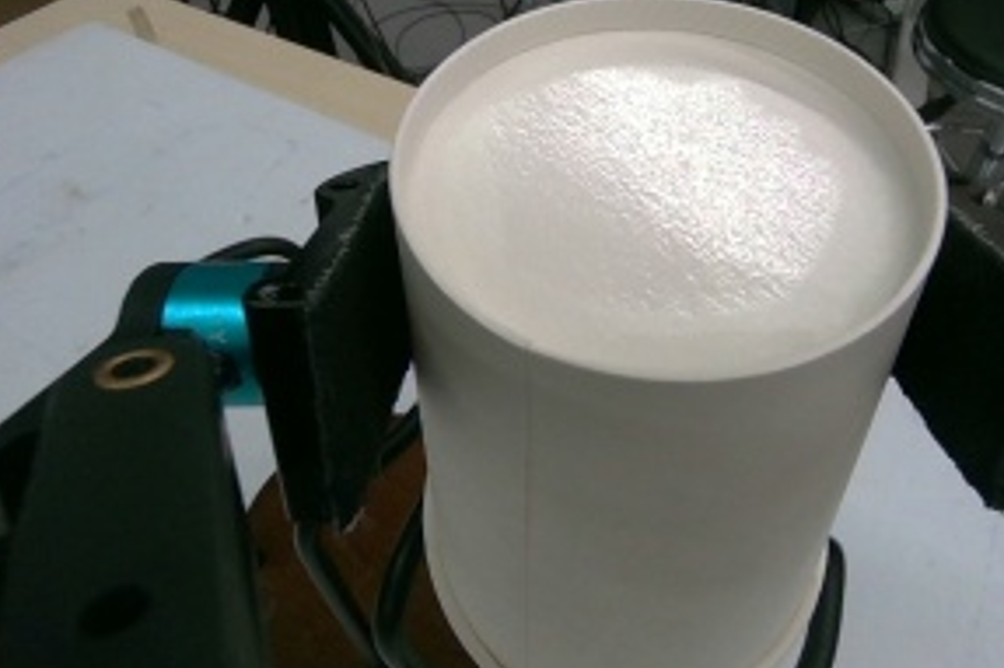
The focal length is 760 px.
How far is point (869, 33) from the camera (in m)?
1.79
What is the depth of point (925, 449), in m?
0.32
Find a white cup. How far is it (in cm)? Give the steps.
Pixel: (662, 187)
Opposite edges: (414, 334), (904, 334)
Size in pixels = 904 - 414 = 490 px
True size ≈ 5.2 cm
Depth = focal length · true size / size in pixels = 760 · 5.2 / 490 = 8.1 cm
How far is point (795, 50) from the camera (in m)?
0.10
